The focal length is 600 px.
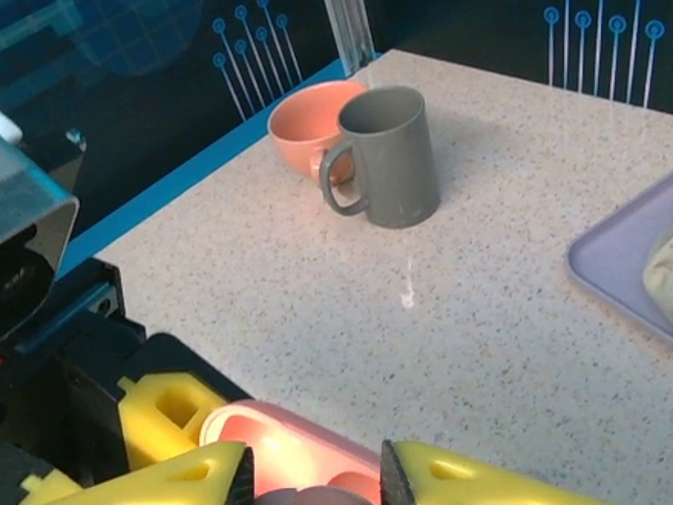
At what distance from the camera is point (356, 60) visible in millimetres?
918

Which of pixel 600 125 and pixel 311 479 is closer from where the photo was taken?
pixel 311 479

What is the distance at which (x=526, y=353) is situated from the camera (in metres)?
0.460

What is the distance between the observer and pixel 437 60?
2.693 feet

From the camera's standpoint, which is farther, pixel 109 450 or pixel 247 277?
pixel 247 277

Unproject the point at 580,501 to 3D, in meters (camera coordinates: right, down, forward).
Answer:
(0.028, 0.029, 0.070)

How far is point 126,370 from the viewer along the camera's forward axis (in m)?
0.150

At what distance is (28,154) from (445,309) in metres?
0.425

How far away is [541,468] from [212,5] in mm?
654

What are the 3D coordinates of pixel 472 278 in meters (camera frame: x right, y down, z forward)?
(0.118, 0.023, 0.527)

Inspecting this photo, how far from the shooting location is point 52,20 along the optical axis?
64.3 cm

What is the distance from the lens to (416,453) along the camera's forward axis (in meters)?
0.083

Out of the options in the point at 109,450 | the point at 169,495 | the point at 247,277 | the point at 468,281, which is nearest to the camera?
the point at 169,495

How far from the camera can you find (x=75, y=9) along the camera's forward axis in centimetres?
65.5

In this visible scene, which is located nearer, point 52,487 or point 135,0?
point 52,487

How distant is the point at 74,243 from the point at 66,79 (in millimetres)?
203

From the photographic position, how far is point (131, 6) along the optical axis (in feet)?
2.276

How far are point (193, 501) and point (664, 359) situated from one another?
439 mm

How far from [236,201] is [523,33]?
15.15 inches

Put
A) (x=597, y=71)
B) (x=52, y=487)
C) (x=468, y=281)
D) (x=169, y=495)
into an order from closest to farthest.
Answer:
1. (x=169, y=495)
2. (x=52, y=487)
3. (x=468, y=281)
4. (x=597, y=71)

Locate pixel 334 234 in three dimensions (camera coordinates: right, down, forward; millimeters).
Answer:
(-2, -19, 616)

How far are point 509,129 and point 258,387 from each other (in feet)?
1.294

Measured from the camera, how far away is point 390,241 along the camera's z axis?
586mm
